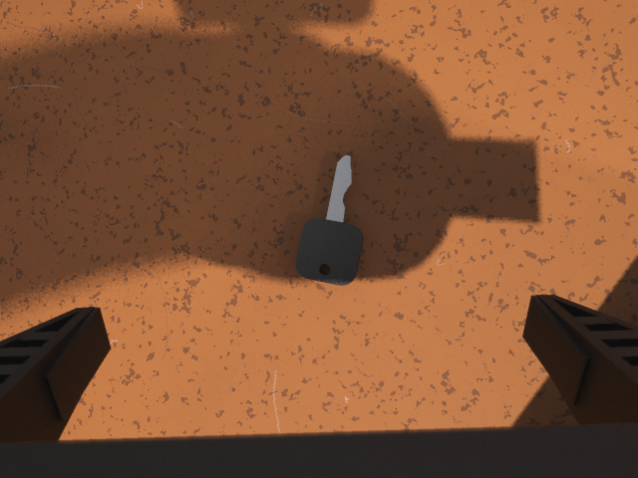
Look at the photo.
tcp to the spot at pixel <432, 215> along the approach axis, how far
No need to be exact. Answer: 7 centimeters
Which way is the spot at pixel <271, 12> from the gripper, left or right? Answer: left
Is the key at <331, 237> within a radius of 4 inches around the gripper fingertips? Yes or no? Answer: yes
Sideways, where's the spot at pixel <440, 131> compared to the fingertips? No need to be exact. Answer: right: 4 centimeters
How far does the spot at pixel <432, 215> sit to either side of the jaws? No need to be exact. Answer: right: 4 centimeters
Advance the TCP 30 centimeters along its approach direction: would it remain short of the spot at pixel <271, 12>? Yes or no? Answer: no
